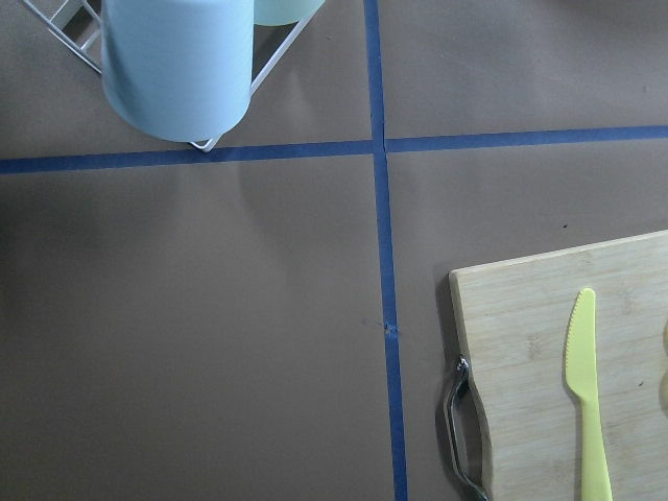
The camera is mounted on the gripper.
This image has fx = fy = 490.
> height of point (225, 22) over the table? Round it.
Its height is 14cm.
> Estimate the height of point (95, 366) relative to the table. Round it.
Its height is 0cm.
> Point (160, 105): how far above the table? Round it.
Its height is 11cm.
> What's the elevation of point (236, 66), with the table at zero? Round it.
It's 12cm up.
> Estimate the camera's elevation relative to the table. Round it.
The camera is at 35cm.
